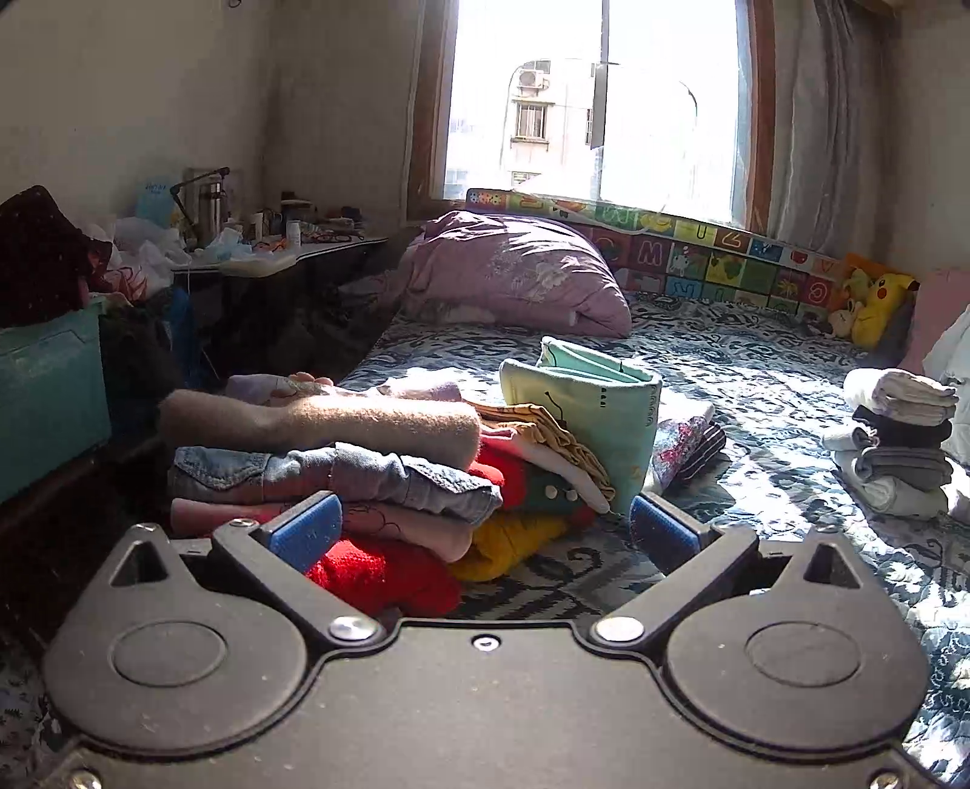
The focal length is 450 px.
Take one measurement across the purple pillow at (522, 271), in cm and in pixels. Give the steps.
Real size ≈ 64.8 cm
Edges: (403, 257), (616, 283)
Size in the image = sqrt((616 - 403)^2 + (283 - 257)^2) = 215 px
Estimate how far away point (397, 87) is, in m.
1.572
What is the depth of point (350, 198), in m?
1.770
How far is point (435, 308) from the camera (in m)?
1.260
